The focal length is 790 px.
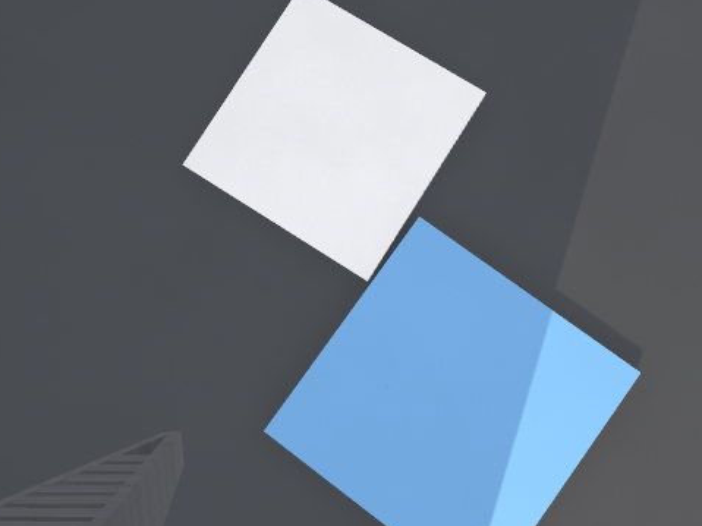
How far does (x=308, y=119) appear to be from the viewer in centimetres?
23.3

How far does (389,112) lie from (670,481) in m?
0.130

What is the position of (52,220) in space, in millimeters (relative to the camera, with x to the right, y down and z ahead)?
(-90, -13, 240)

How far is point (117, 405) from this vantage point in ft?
0.764

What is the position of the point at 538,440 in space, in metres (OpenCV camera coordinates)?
(0.051, 0.048, 0.216)

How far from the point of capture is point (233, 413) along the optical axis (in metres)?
0.229

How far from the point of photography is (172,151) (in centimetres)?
23.8

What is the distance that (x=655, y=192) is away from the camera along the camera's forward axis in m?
0.223

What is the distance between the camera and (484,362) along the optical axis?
0.719 feet

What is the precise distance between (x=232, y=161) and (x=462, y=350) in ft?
0.284

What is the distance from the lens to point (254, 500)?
22.6cm

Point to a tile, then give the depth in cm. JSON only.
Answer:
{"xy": [452, 400], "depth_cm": 21.9}

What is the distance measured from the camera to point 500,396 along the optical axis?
21.8 centimetres
